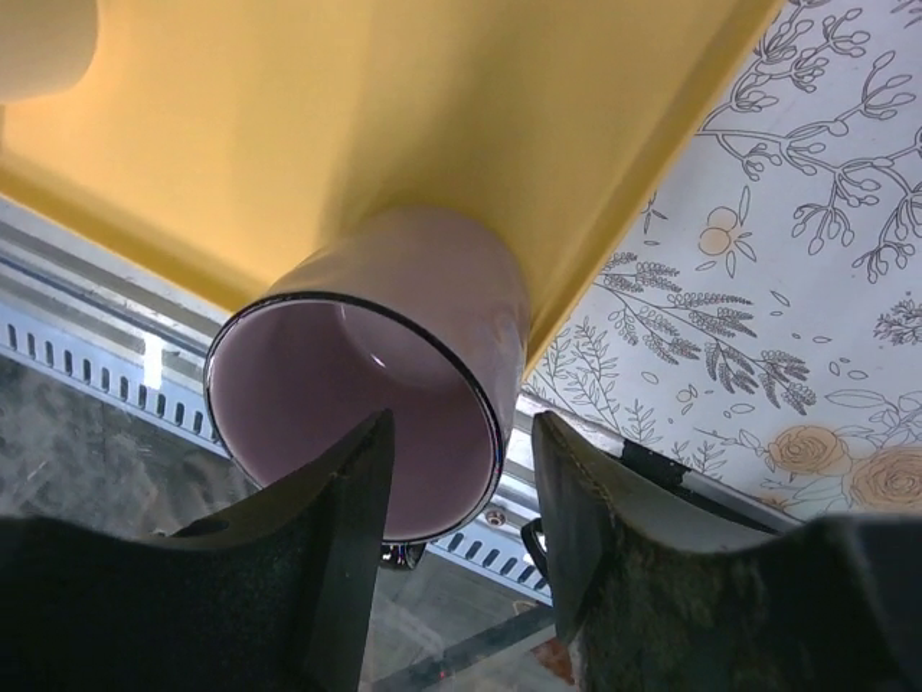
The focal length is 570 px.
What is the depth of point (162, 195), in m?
0.23
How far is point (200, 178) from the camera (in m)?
0.22
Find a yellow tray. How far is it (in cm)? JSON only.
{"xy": [228, 133], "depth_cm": 21.1}
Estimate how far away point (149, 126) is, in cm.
21.7
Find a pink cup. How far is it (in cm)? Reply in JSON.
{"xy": [405, 317], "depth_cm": 13.5}
